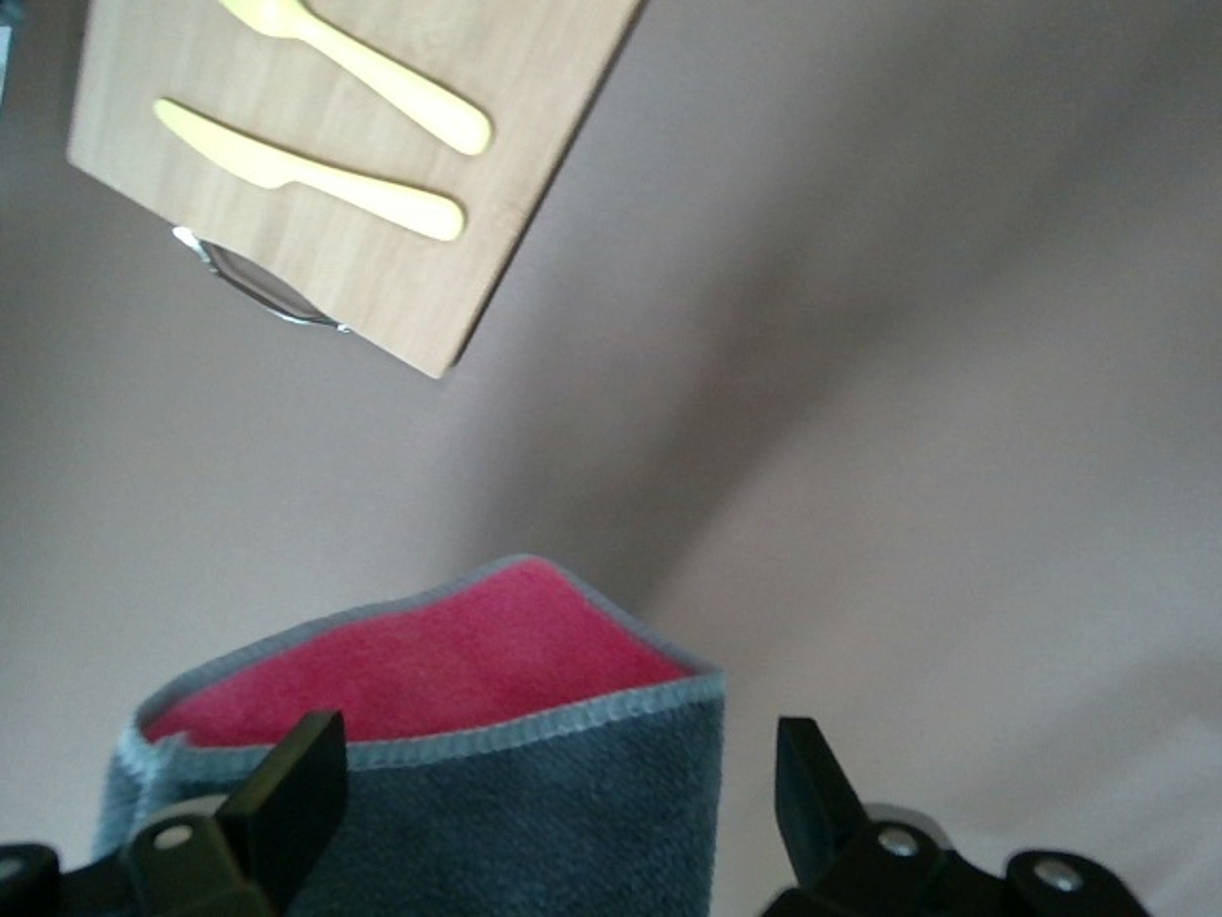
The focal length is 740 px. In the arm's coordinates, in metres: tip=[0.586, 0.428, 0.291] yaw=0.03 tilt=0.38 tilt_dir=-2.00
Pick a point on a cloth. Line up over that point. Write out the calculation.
Cloth: pixel (537, 740)
Where the gripper would land: (677, 346)
Offset right in the image ~ -0.007 m
Offset up in the image ~ -0.007 m
Image right, in the arm's axes = (cos(yaw), sin(yaw)) = (cos(0.03), sin(0.03)) = (1.000, 0.030)
Image up, in the arm's axes = (-sin(yaw), cos(yaw)) = (-0.030, 1.000)
Move = offset right * image right + offset up * image up = -0.007 * (1.000, 0.030) + (-0.007) * (-0.030, 1.000) = (-0.007, -0.007) m
Target = tip + move = (0.586, 0.428) + (-0.007, -0.007) = (0.579, 0.421) m
Distance to move = sqrt((-0.007)**2 + (-0.007)**2) = 0.010 m
Lined up already (within 0.02 m)? 0.010 < 0.02, so yes
